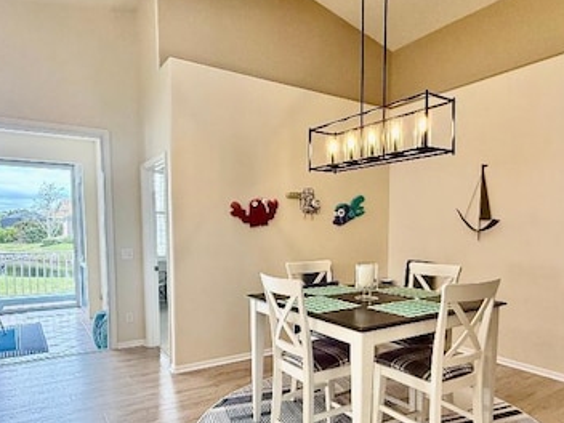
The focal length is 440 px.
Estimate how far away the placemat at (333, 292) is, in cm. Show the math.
Opposite edges: (305, 288), (355, 293)
True size ≈ 36.9 cm
Size in pixels = sqrt((355 - 305)^2 + (293 - 288)^2) = 50 px
Distance = focal length * true size / size in pixels = 440 * 36.9 / 50 = 324.7 cm
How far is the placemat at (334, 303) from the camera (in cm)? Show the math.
Opposite edges: (305, 306), (357, 306)
True size ≈ 32.3 cm
Size in pixels = 357 - 305 = 52 px
Distance = focal length * true size / size in pixels = 440 * 32.3 / 52 = 273.3 cm
